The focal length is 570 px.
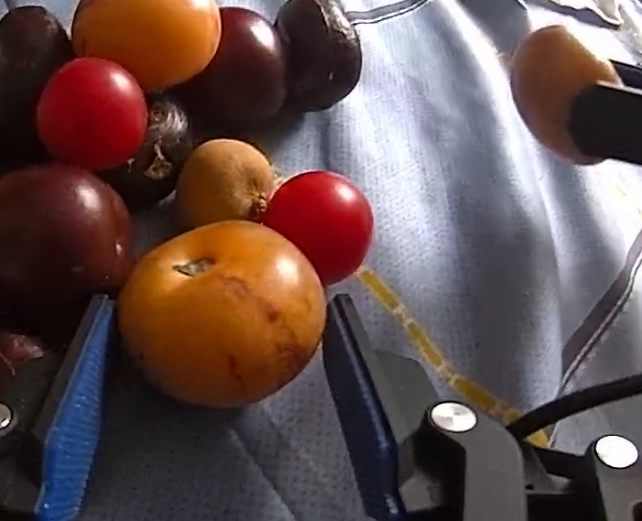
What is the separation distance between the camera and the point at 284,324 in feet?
0.35

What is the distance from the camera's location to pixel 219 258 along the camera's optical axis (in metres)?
0.11

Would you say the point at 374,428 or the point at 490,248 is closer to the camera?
the point at 374,428

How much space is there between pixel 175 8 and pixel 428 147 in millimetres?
108

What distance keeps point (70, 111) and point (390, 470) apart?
9.9 cm

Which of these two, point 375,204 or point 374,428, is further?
point 375,204

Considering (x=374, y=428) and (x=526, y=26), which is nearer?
(x=374, y=428)

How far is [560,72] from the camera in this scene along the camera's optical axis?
0.430 ft

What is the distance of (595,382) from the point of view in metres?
0.16

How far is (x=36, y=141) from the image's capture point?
4.97 inches

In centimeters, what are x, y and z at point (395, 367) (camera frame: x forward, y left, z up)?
(10.1, -1.4, -1.9)

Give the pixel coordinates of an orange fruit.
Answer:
(222, 312)

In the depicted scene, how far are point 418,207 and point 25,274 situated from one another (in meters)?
0.12

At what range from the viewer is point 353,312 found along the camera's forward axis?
0.12m

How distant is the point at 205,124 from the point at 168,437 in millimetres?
90

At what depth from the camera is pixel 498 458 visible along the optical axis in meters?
0.08

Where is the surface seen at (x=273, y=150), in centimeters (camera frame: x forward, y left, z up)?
(17.9, 1.5, 3.5)

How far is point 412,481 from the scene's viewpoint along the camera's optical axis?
7.8 centimetres
